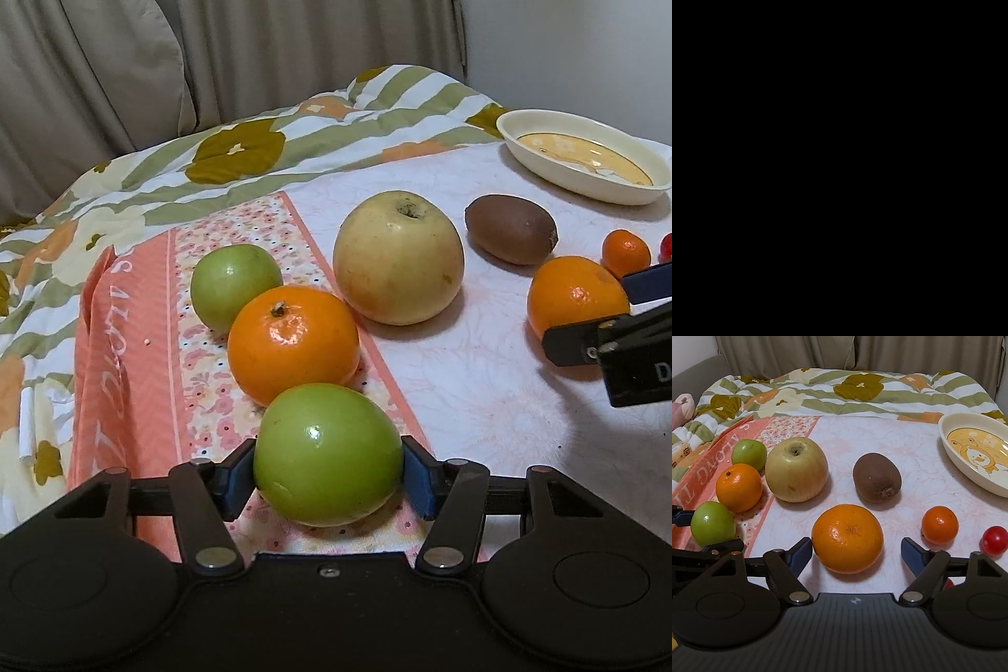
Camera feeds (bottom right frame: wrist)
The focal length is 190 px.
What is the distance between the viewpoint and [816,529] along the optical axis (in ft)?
0.503

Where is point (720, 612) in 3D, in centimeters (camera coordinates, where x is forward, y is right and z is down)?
(4.5, -3.8, 3.4)

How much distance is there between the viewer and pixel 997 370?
706mm

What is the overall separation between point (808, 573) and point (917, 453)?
0.209 metres

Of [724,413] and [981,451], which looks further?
[724,413]

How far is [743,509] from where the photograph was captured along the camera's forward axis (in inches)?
8.05

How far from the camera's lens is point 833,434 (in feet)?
0.977

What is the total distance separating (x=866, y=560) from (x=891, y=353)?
1.335m

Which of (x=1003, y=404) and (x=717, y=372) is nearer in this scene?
(x=1003, y=404)

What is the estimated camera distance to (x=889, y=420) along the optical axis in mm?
312

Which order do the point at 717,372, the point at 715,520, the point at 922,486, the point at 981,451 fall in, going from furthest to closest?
the point at 717,372 → the point at 981,451 → the point at 922,486 → the point at 715,520

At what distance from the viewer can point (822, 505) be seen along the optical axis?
213 mm

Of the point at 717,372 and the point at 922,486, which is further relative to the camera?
the point at 717,372

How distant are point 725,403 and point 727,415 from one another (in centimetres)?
13.5

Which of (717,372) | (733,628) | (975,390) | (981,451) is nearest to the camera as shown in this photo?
(733,628)

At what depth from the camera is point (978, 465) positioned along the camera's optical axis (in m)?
0.218

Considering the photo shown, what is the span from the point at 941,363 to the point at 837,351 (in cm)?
69.8

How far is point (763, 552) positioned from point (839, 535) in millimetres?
93

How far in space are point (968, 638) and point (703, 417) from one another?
114.6cm

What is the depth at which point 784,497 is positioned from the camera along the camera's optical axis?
7.80 inches

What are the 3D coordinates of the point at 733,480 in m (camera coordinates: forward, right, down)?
(0.191, -0.119, -0.024)

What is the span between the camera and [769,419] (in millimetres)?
367

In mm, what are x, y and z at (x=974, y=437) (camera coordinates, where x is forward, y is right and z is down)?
(258, 228, -113)
